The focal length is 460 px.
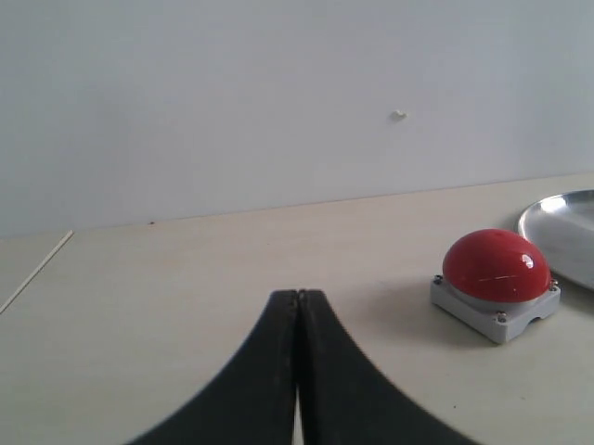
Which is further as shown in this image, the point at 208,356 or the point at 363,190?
the point at 363,190

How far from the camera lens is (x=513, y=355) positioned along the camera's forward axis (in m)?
0.387

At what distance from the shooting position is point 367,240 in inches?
23.32

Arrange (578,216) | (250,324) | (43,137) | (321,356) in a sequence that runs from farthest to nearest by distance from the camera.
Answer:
1. (43,137)
2. (578,216)
3. (250,324)
4. (321,356)

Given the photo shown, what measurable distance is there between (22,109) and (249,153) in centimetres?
31.1

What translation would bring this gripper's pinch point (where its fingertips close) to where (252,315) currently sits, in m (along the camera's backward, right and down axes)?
(-0.358, -0.046, 0.087)

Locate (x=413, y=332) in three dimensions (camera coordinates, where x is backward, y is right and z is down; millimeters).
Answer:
(-426, 109, 121)

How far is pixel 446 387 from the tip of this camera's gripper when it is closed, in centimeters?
29.6

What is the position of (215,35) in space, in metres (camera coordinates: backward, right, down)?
(-0.589, -0.102, -0.214)

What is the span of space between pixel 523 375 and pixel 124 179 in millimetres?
563

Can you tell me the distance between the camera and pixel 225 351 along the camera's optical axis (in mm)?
432

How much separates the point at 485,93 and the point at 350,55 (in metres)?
0.198

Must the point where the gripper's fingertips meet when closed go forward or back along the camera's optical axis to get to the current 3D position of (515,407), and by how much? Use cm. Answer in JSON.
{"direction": "forward", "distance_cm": 22.2}

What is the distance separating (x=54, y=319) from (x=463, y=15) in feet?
2.006

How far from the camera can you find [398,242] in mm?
578

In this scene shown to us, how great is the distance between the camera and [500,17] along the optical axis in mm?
590

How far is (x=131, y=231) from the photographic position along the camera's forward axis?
702 millimetres

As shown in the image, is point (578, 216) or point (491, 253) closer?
point (491, 253)

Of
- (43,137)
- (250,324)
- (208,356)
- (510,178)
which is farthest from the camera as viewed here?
(510,178)

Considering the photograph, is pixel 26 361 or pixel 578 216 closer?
pixel 26 361

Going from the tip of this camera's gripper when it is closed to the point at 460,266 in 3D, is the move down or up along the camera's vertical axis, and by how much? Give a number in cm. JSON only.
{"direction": "down", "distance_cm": 2.7}

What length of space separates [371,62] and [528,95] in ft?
0.742

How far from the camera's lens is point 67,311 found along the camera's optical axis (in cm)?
52.6

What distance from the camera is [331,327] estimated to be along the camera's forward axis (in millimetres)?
94

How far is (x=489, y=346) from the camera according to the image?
400 mm

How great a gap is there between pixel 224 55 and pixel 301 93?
0.113 meters

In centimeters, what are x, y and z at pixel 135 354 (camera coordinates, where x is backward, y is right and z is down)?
(-44.5, -15.5, 14.7)
